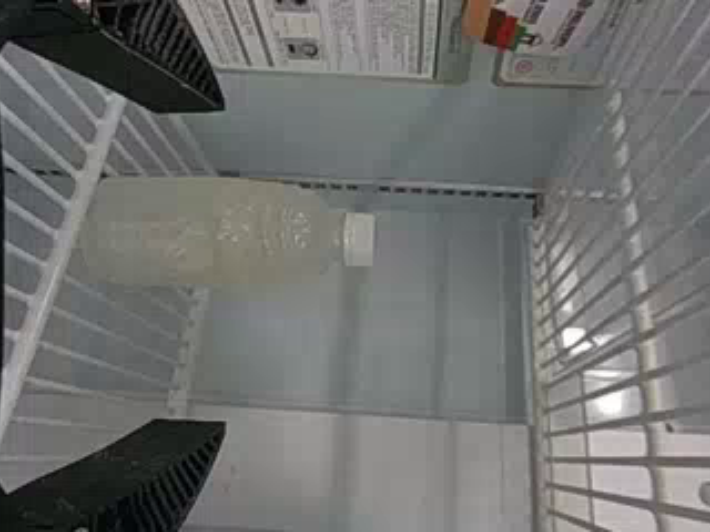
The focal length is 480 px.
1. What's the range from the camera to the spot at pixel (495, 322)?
The camera is 40.1 centimeters from the spot at pixel (495, 322).
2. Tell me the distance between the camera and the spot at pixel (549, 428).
32.7 centimeters or so.
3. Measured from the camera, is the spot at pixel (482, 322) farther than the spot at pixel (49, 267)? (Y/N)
Y
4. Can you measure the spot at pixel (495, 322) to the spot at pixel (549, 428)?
Looks like 10.1 centimeters.
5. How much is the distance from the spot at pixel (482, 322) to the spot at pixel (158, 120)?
About 28.7 centimeters, straight-line.
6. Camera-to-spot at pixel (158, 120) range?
Roughly 33.6 centimeters from the viewpoint.
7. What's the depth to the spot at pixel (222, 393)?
It's 40.0 centimeters away.
